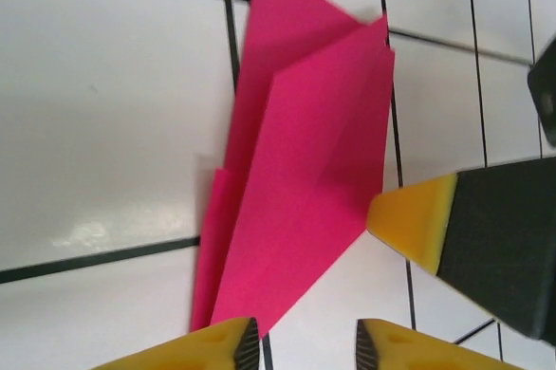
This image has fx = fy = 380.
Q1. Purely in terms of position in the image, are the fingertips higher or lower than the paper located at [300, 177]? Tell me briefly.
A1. In the image, the fingertips appear lower than the paper located at [300, 177].

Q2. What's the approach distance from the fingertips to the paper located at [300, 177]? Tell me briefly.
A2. The axial distance from the jaws to the paper located at [300, 177] is 8.8 centimetres.

